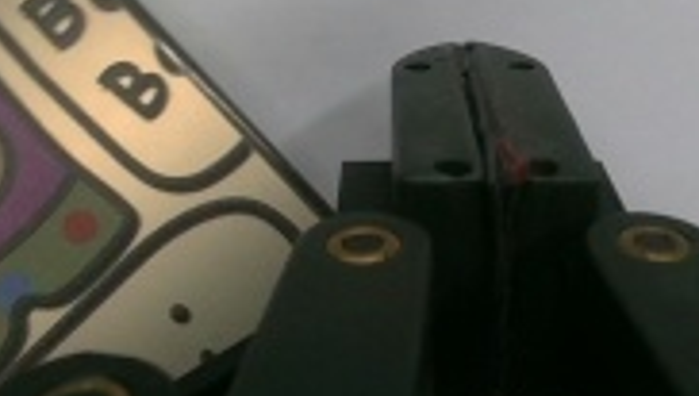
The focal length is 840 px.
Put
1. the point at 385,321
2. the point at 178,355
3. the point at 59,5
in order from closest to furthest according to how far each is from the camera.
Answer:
the point at 385,321 < the point at 178,355 < the point at 59,5

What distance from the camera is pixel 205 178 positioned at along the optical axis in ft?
0.357

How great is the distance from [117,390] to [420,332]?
23mm

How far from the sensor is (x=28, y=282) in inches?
3.95

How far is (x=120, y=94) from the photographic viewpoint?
0.116 m

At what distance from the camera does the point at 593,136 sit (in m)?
0.112

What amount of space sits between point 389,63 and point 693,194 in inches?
1.78

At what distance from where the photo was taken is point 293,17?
0.385ft

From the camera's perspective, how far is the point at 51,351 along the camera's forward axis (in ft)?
0.320

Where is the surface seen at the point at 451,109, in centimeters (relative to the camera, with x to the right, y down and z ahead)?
(1.1, -1.0, 9.2)

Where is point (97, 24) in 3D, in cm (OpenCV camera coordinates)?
(-3.5, -2.4, 11.8)

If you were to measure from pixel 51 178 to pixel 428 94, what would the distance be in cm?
5.2

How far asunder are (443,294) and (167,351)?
3.4cm

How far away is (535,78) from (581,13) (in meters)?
0.026

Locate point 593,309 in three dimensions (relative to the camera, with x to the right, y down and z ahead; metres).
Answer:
(0.022, 0.010, 0.075)

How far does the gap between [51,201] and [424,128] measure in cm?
5.3

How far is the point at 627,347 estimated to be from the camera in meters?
0.068

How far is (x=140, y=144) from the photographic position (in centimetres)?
11.4

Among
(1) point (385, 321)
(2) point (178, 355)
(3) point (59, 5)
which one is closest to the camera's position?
(1) point (385, 321)

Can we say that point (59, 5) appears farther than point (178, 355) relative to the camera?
Yes

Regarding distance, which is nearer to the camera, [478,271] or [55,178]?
[478,271]

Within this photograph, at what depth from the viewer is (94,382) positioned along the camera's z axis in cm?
6.6

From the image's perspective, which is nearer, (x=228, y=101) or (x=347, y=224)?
(x=347, y=224)
